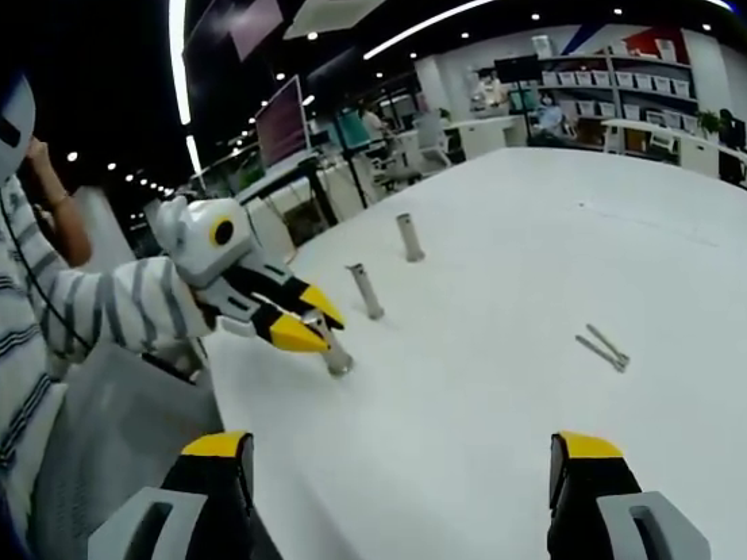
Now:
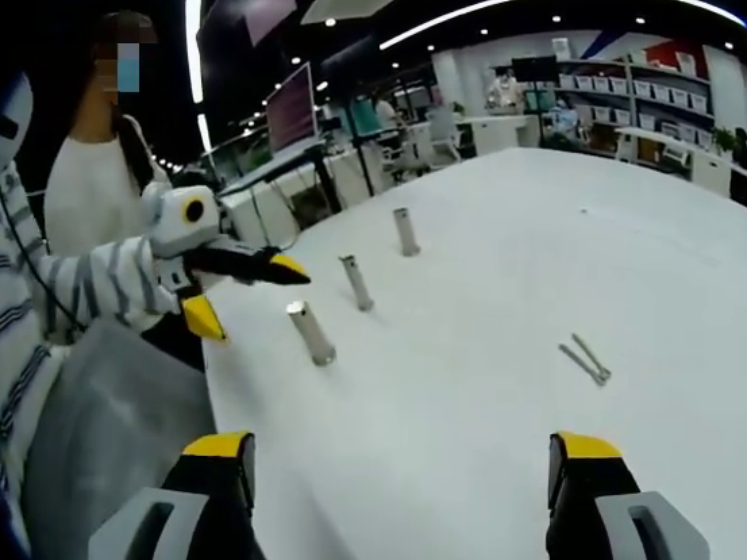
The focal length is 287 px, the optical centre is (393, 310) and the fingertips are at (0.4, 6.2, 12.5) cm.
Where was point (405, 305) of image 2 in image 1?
[414, 310]
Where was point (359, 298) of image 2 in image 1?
[370, 306]
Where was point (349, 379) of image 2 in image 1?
[362, 387]
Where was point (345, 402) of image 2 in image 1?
[357, 410]
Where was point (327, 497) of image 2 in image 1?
[334, 502]
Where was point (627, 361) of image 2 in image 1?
[643, 348]
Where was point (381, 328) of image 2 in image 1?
[392, 334]
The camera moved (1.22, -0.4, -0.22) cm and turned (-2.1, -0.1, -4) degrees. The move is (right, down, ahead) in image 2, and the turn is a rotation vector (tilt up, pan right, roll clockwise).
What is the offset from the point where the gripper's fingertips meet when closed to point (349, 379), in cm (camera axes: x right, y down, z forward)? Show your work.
Match in image 1: (362, 387)
Lens distortion: small
Without the rotation = (362, 387) rotated by (2.1, 0.1, 4) degrees = (358, 374)
Disparity in x = 358 - 349 = 9 px, too small to triangulate
Depth by eye ~ 24.3 cm
Right of the camera ~ -3.8 cm
Down from the camera ~ 6.0 cm
From the fingertips = (right, down, depth) - fingertips = (-3.8, 6.0, 24.3) - (0.4, 6.2, 12.5) = (-4.2, -0.2, 11.8) cm
Between the fingers? no
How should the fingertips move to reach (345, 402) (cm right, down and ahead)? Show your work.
Match in image 1: (357, 410)
Lens distortion: too large to triangulate
Depth by eye ~ 22.4 cm
Right of the camera ~ -3.9 cm
Down from the camera ~ 7.5 cm
From the fingertips = (right, down, depth) - fingertips = (-3.9, 7.5, 22.4) - (0.4, 6.2, 12.5) = (-4.3, 1.3, 9.9) cm
Between the fingers? no
